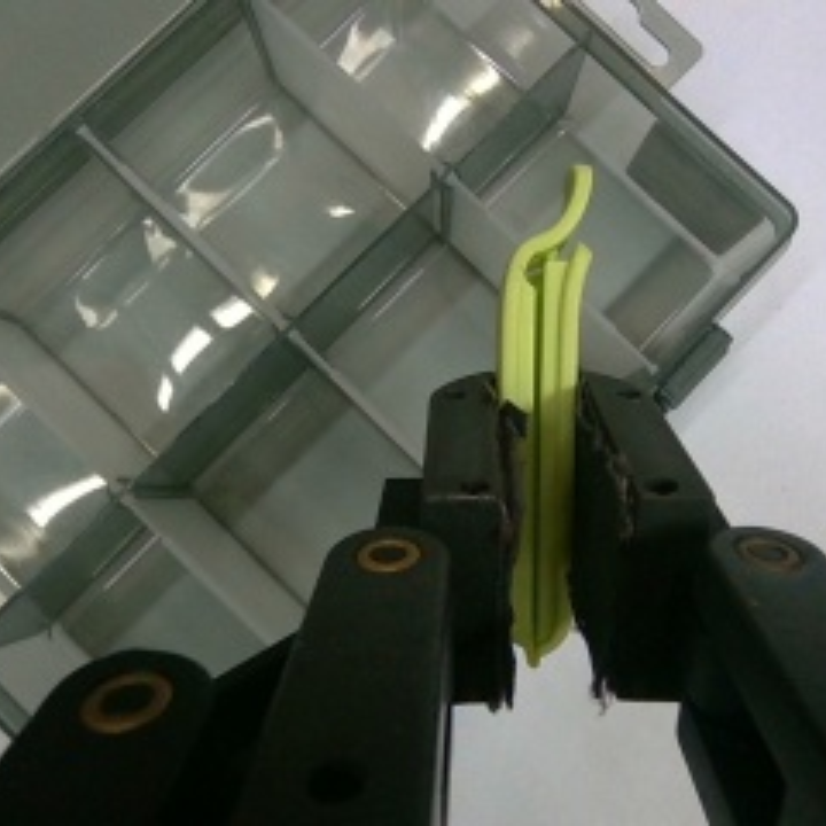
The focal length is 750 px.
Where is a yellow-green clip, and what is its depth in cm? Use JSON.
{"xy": [538, 376], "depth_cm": 9.0}
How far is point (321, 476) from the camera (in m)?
0.195
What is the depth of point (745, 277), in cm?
16.9
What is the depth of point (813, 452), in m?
0.203
